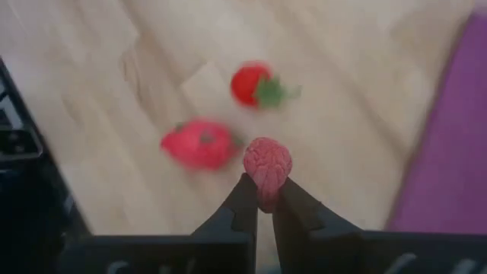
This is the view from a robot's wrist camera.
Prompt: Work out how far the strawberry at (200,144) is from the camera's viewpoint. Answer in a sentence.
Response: Looking through the camera, the strawberry at (200,144) is about 210 millimetres away.

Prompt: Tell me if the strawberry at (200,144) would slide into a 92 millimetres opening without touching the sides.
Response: Yes.

